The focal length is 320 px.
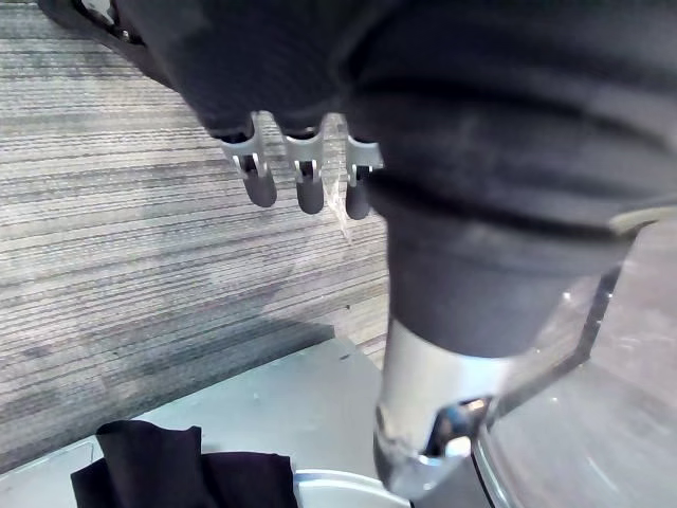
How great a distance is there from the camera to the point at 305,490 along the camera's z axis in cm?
31.3

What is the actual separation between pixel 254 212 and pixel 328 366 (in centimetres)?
24.5

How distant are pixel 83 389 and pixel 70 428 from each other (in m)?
0.055

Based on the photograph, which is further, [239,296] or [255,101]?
[239,296]

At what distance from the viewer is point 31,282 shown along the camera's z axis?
1.069 feet

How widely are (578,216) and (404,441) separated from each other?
0.058 m

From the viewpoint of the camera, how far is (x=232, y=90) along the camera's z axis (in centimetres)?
7.1

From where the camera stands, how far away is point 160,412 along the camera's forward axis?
1.358 ft

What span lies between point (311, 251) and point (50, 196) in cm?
29.5

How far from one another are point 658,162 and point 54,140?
42.4 centimetres

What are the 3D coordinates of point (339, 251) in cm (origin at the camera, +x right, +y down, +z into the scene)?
(-1.1, -2.2, 50.3)

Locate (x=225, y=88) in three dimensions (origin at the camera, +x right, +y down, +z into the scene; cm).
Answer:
(-2.7, -3.9, 7.1)

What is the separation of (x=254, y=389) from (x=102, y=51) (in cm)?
41.0

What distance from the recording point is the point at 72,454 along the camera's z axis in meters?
0.368

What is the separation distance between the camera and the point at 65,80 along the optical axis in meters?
0.290

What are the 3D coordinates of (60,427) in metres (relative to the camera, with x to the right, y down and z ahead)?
(-0.347, 0.197, 0.384)

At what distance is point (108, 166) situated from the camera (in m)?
0.326

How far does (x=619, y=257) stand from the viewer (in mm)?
53

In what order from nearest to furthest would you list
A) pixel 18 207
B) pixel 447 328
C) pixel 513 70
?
pixel 513 70 → pixel 447 328 → pixel 18 207

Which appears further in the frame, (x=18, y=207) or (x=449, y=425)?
(x=18, y=207)

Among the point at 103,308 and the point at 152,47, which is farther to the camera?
the point at 103,308

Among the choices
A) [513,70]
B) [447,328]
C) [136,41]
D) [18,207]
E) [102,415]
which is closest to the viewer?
[513,70]

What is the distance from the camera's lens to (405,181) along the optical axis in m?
0.056
